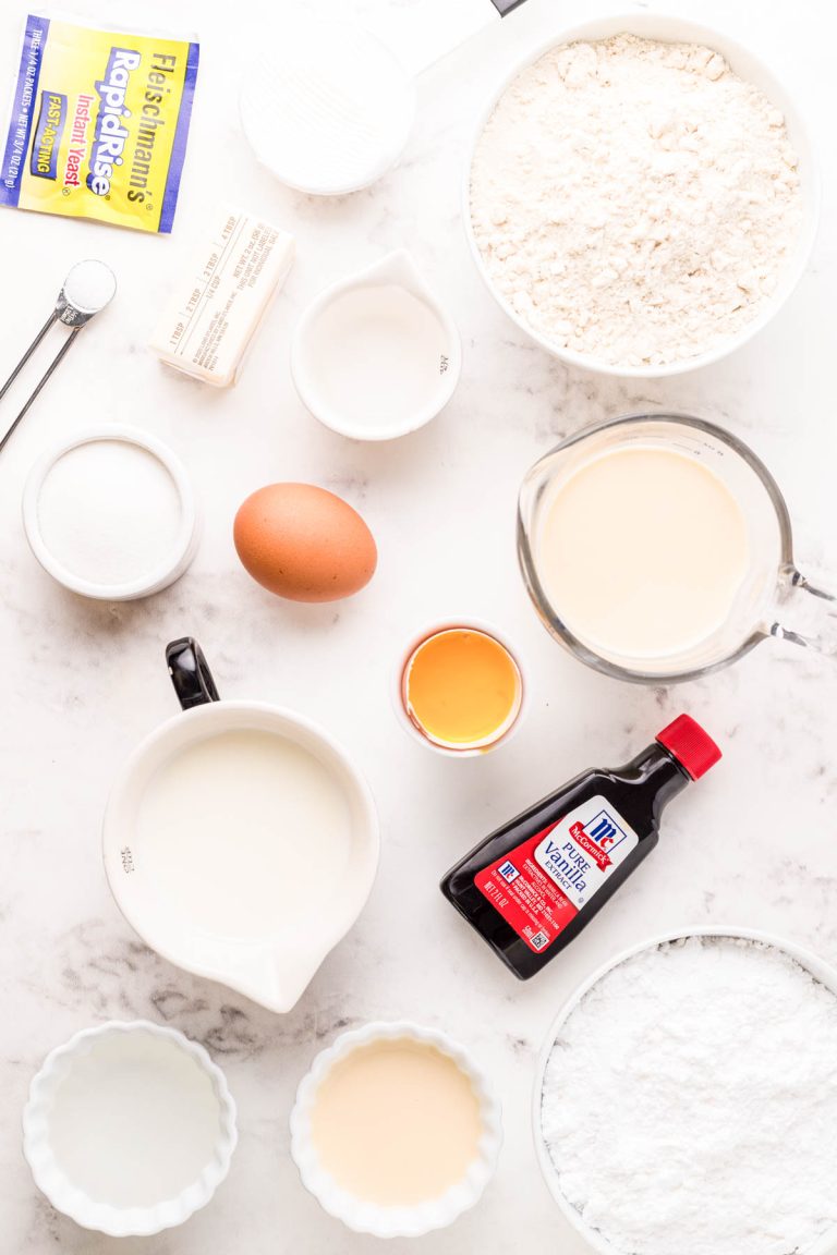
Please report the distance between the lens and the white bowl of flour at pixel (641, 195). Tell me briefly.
59.6 centimetres, roughly.

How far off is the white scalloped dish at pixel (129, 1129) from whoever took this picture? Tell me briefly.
Approximately 61.1 centimetres.

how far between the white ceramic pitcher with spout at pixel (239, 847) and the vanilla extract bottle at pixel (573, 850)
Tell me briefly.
Straight line: 13.0 centimetres.

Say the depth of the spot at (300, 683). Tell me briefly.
Close to 64.6 centimetres.

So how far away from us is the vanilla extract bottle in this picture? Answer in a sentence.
I'd say 61.8 centimetres.

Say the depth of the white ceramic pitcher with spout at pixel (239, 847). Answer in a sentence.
That's 60.7 centimetres.

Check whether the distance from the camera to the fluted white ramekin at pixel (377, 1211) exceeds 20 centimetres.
Yes

